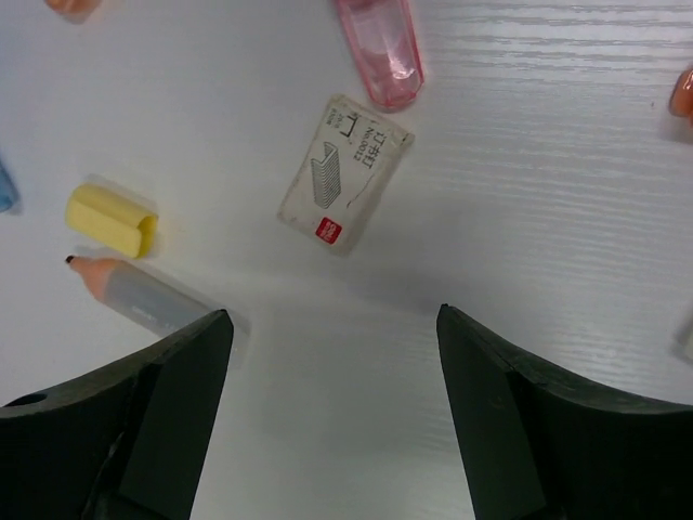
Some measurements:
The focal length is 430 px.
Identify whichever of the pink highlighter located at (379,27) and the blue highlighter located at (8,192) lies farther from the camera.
blue highlighter
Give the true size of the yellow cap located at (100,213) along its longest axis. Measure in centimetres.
4.1
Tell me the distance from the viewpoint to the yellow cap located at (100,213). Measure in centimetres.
19.4
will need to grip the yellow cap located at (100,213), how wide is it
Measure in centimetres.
2.3
